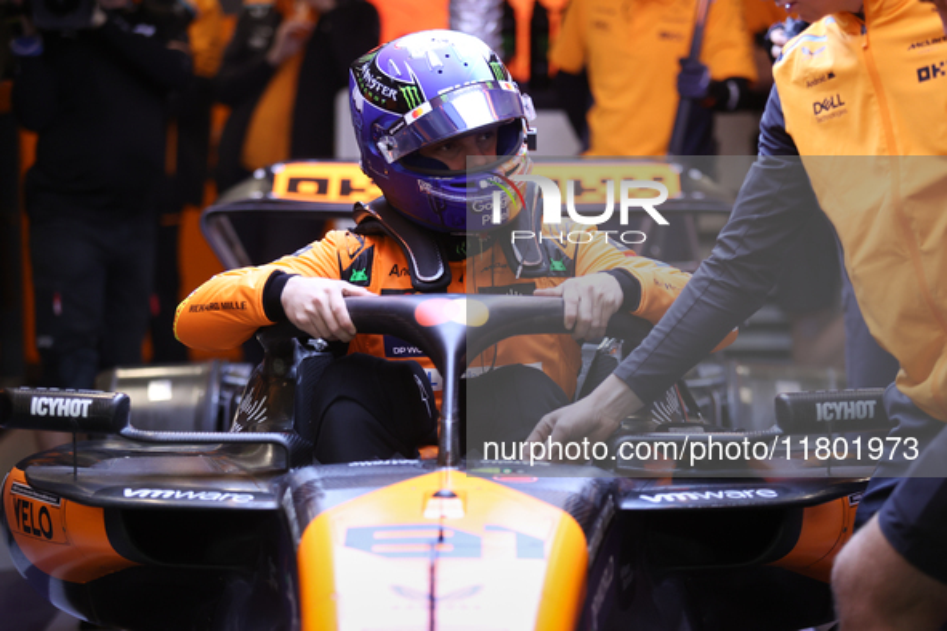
How far apart are the purple helmet near (x=431, y=116) and the orange racing suit near (x=386, y=271) in real space, point to point? Use m. A rough figure will do.

0.3 m

Camera distance of the orange racing suit near (x=386, y=271)? Use m. A rough figure will do.

Roughly 2.4 m.

Measure the straight-line distance from point (x=475, y=446) to point (x=827, y=98). Use m. A rough figure will do.

That's roughly 0.7 m.

checking depth order, the purple helmet near (x=431, y=116) or point (x=827, y=98) nearer the camera?

Point (x=827, y=98) is closer to the camera.

If I'm looking through this camera, how far away is point (x=822, y=535)? Use m. A rough figure will do.

Somewhere near 1.9 m.

